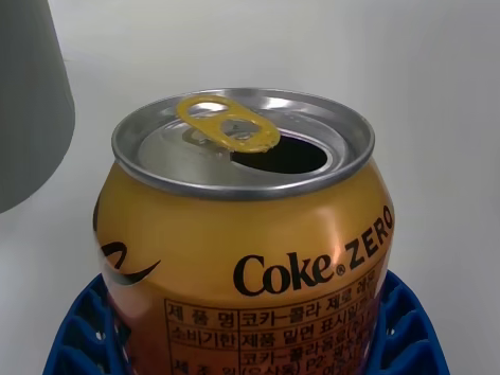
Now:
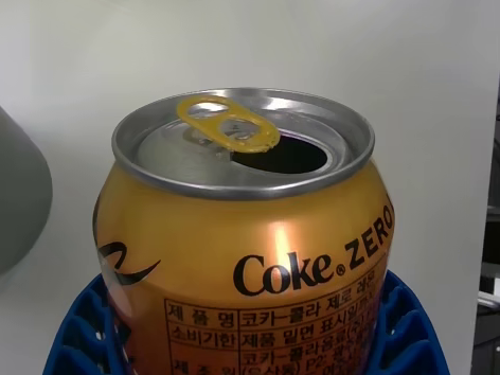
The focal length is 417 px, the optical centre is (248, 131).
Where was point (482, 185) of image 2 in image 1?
out of view
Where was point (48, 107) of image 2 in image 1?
[66, 32]
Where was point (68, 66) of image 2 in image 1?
out of view
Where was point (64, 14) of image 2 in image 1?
out of view
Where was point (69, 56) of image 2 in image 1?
out of view
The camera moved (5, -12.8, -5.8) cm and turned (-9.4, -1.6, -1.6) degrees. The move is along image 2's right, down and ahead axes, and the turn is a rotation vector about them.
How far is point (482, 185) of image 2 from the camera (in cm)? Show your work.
Match in image 1: out of view, so can't triangulate
Estimated depth: about 46.6 cm
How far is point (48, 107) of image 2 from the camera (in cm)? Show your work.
Match in image 1: (66, 32)
Lens distortion: small
With the camera's turn undone = (66, 32) rotated by (9.4, 1.6, 1.6) degrees = (74, -47)
Disparity in y = -47 - 107 = -154 px
Pixels from centre = -47 - 131 = -178 px
Depth = (focal length * move down - pixels from centre * move ahead) / disparity = (417 * (-12.8) - (-178) * (-5.8)) / (-154) = (-5337.6 - 1032.4) / (-154) = -6370 / (-154) = 41.4 cm
